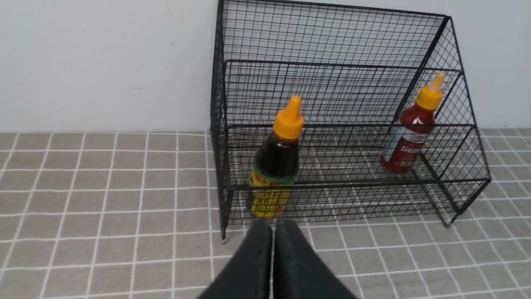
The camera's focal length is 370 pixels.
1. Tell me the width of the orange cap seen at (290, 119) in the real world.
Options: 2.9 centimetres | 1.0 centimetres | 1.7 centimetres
2.9 centimetres
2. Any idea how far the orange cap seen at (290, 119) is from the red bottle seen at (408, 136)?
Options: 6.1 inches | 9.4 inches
9.4 inches
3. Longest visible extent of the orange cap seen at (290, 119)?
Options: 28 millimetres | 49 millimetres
49 millimetres
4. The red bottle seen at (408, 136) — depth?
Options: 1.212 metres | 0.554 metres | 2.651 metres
0.554 metres
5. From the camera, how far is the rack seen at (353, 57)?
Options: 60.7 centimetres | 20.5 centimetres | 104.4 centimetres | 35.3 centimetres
60.7 centimetres
